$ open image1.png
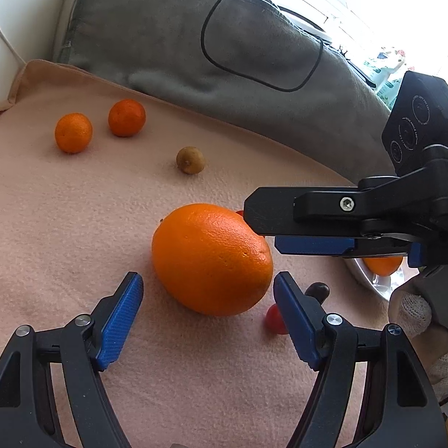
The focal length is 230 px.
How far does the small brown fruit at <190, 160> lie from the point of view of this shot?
0.204 m
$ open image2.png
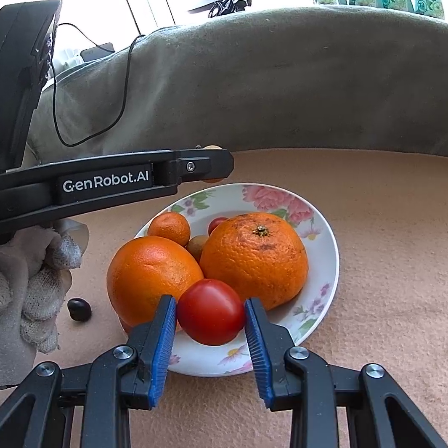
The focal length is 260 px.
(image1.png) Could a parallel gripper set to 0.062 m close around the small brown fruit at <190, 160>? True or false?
true
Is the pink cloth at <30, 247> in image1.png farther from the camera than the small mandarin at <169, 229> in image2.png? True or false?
false
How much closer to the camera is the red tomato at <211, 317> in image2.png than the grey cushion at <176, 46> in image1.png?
0.113 m
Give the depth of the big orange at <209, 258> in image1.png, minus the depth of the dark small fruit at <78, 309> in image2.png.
-0.114 m
